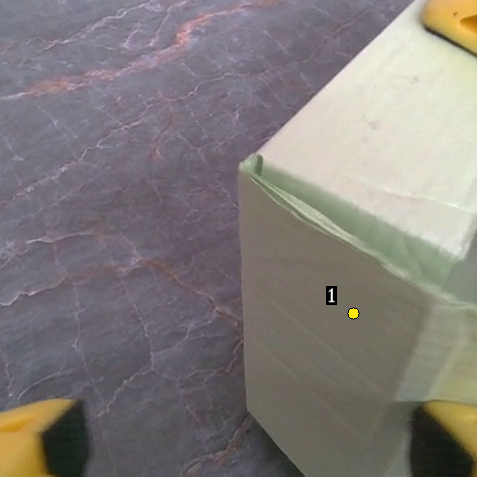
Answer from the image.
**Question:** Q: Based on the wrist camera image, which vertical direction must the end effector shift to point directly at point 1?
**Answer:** up

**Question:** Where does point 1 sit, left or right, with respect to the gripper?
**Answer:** right

